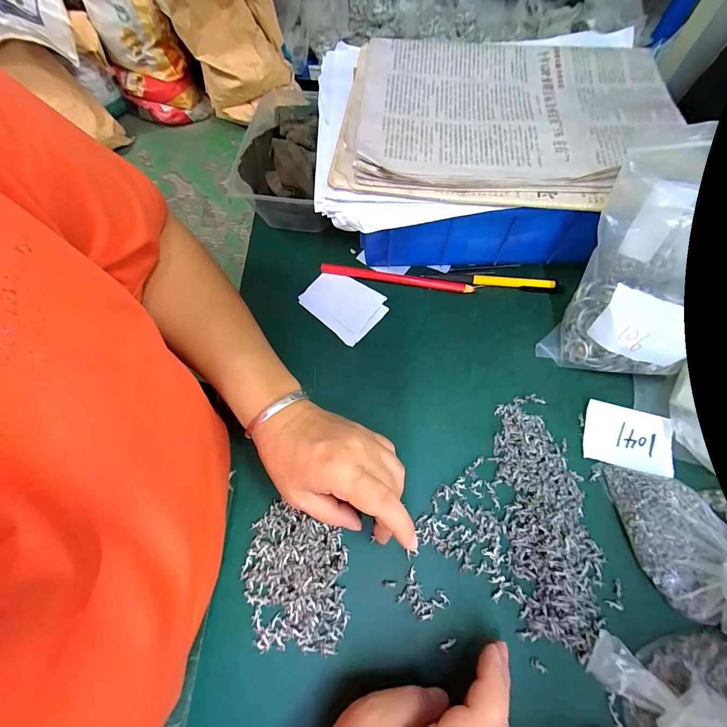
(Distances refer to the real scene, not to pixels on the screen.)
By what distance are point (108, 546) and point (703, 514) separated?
14.78 inches

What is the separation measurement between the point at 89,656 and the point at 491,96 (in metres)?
0.459

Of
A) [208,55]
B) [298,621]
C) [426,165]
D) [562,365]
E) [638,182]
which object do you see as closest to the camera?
[638,182]

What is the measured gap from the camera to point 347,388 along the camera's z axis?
0.313 meters

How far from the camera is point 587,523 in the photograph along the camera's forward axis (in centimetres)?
26.8

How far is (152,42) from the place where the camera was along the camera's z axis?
1.442 metres

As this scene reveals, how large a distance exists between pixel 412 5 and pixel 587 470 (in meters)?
1.874

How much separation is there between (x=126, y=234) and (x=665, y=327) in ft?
1.229

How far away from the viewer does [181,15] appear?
1.259 m

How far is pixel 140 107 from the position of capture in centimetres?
158.8

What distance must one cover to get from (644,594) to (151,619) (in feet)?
1.072

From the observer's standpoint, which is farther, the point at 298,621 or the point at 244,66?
the point at 244,66

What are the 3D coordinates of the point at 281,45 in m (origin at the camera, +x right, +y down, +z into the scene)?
(-0.368, -1.422, 1.527)

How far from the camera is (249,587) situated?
0.256 metres

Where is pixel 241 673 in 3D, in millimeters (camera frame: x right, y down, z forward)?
(-85, 217, 239)

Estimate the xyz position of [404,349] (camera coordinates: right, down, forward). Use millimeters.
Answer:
(39, -14, 328)

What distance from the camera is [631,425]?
0.290m

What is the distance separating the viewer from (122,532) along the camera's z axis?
164 mm

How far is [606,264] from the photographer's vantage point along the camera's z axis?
26.9cm

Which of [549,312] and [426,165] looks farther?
[549,312]

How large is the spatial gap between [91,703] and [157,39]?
212.6cm

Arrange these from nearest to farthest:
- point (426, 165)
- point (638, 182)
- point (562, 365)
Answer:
point (638, 182) → point (426, 165) → point (562, 365)

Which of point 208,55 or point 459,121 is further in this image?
point 208,55
